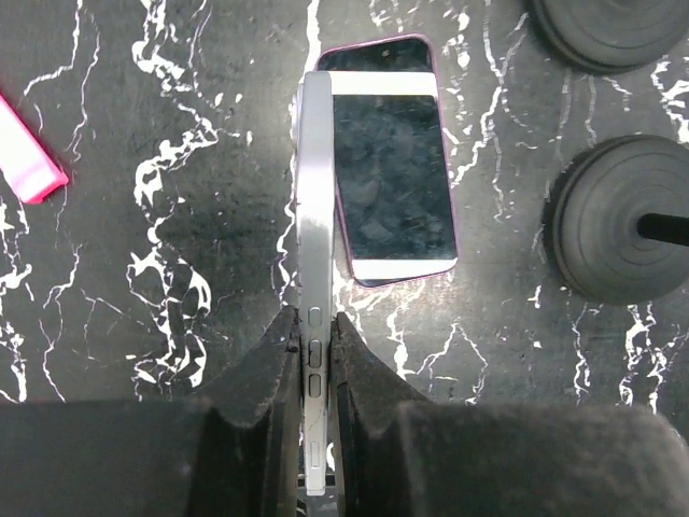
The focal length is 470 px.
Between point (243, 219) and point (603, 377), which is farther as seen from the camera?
point (603, 377)

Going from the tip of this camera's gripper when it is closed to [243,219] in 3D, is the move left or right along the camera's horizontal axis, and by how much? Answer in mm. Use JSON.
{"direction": "left", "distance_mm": 54}

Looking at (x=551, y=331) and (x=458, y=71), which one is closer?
(x=458, y=71)

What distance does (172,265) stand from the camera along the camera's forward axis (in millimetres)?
290

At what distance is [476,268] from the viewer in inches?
12.41

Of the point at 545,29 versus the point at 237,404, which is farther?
the point at 545,29

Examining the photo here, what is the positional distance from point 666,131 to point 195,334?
33.7 centimetres

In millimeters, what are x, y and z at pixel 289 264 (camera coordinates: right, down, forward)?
(-36, 4, 299)

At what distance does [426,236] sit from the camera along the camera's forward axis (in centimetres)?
29.8

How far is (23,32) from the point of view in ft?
0.836

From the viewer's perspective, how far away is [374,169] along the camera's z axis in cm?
28.6

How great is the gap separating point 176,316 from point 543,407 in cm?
29.1

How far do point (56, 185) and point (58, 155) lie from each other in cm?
1.9

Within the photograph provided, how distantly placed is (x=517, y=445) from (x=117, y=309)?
0.303 metres

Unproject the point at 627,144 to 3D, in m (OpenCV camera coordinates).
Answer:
(0.175, -0.070, 0.295)

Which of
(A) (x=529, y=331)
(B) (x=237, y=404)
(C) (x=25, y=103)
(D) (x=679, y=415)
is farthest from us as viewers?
(D) (x=679, y=415)

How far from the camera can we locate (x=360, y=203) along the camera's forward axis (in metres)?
0.289

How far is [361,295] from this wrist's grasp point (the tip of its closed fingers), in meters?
0.161

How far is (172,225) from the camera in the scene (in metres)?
0.285

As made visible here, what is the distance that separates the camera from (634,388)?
13.70 inches

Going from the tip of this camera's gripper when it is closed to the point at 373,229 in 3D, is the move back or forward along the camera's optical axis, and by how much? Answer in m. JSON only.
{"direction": "forward", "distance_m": 0.145}

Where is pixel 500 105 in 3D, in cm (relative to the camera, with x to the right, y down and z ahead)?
(9.7, -9.6, 29.6)

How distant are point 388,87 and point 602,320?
220mm

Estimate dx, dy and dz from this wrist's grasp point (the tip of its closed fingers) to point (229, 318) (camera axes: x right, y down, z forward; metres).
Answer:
(-0.066, 0.020, 0.152)

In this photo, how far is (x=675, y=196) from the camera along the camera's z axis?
300 mm

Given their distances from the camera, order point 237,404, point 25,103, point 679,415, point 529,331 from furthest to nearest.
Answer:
point 679,415 > point 529,331 > point 25,103 > point 237,404

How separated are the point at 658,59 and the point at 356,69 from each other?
19.6cm
